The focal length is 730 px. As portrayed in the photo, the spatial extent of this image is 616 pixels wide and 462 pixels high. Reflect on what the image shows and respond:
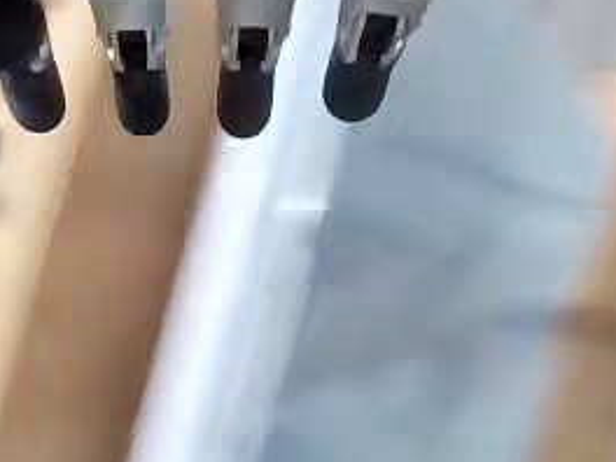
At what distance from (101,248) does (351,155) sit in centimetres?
9.0

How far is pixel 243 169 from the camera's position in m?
0.21

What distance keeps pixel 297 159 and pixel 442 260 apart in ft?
0.37

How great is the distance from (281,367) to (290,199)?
0.208ft

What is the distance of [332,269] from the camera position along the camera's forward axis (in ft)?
0.87

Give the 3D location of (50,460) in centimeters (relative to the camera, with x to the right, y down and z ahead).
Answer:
(-8.7, 7.9, 24.1)

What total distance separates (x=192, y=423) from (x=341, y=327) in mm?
72

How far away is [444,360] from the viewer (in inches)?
13.94

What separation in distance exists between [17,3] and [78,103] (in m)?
0.14

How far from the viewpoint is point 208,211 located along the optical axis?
218mm

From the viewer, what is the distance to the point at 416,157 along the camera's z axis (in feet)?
0.94

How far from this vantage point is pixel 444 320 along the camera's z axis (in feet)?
1.12

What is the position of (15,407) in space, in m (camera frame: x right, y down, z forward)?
(-0.095, 0.058, 0.228)

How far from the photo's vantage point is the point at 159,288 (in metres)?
0.24

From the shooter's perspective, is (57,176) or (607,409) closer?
(57,176)

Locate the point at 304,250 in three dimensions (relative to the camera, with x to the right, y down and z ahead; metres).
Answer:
(-0.002, 0.007, 0.248)

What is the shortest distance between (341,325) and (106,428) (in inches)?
3.68

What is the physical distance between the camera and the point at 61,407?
236mm

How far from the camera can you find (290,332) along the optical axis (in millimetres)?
258
